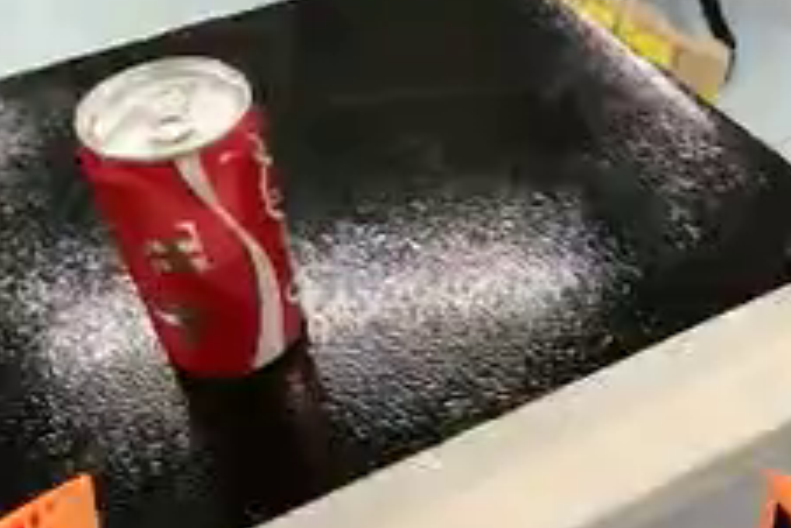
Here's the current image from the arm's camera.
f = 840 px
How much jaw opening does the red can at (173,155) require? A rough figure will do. 5 cm
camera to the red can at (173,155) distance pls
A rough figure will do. 24 cm
